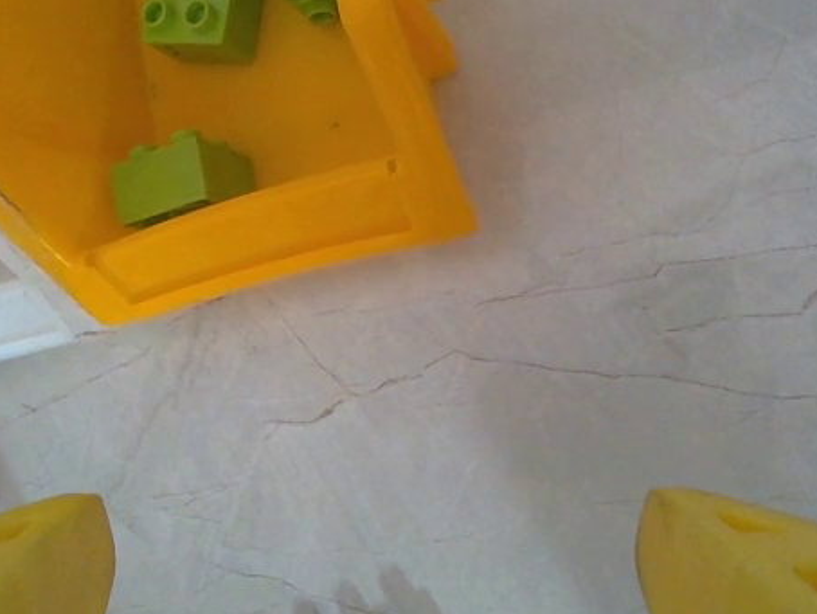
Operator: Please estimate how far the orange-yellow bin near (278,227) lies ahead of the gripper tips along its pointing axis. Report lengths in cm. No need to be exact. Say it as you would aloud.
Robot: ten centimetres
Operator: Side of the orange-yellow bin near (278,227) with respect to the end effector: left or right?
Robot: left
